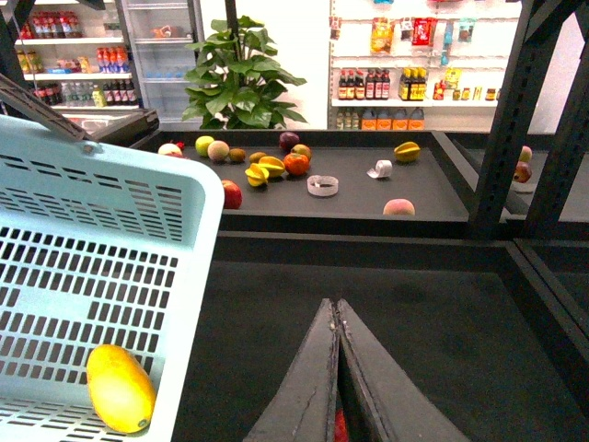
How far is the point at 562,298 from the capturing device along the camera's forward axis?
24.92 inches

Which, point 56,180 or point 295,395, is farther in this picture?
point 56,180

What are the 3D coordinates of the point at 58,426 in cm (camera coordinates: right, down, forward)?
(-23.1, 19.7, 35.5)

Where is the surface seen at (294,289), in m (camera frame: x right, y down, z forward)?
(-0.002, 0.133, 0.761)

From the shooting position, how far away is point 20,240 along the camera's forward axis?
47.9 centimetres

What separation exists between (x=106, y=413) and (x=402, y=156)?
122.2 cm

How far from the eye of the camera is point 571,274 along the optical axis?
2.535 feet

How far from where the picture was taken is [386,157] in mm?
1392

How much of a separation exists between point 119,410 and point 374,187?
0.965 m

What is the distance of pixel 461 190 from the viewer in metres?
1.066

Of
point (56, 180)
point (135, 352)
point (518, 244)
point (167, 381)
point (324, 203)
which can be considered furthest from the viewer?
point (324, 203)

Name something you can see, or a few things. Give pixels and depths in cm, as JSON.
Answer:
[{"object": "mango", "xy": [121, 387], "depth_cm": 36.5}]

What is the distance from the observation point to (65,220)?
0.474 m

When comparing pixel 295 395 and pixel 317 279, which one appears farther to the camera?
pixel 317 279

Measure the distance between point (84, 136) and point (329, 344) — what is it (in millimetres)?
327

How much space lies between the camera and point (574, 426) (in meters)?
0.505

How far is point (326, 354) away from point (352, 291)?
693 millimetres

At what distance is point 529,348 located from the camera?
616mm
